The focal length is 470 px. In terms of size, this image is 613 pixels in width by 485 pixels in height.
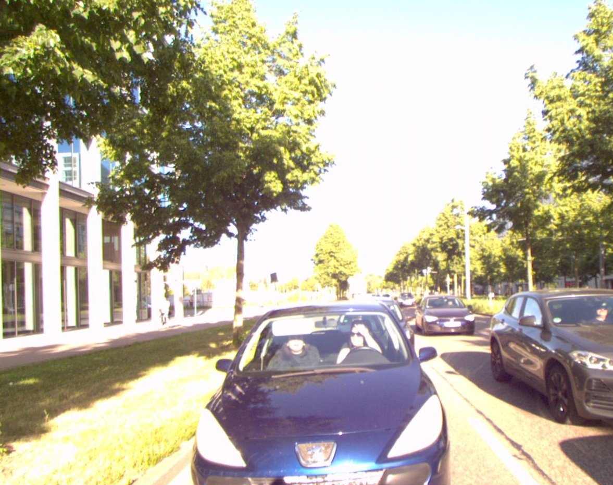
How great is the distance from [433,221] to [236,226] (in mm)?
51117

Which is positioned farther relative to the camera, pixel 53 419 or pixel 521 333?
pixel 53 419

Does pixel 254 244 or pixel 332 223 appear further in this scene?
pixel 332 223

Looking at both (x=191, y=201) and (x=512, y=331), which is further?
(x=191, y=201)

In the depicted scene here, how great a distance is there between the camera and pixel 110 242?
107 ft

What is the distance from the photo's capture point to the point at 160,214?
45.5ft

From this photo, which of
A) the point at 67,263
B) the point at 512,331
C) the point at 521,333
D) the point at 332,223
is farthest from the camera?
the point at 332,223

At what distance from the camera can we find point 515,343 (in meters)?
6.33

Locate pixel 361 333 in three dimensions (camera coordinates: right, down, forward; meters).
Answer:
(0.52, 0.85, 4.28)

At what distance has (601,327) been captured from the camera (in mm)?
6147

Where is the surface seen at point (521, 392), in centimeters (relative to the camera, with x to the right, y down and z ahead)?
(347, 240, 705)

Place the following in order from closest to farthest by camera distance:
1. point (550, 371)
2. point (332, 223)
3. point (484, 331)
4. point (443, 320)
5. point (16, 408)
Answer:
point (550, 371)
point (16, 408)
point (443, 320)
point (484, 331)
point (332, 223)

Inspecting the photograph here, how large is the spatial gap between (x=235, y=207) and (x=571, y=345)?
1192 centimetres

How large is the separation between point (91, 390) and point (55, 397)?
70cm

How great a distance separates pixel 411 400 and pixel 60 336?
22.9 meters

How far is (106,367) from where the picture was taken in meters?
11.8

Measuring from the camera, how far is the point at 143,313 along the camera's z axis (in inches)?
1444

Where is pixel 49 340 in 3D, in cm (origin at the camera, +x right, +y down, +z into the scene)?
(-1031, 411, 2040)

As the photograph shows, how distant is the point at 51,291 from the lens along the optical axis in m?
23.6

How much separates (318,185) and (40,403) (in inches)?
331

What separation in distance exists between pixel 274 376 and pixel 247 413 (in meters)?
1.29

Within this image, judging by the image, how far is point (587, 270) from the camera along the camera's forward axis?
199ft

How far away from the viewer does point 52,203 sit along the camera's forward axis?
2413cm
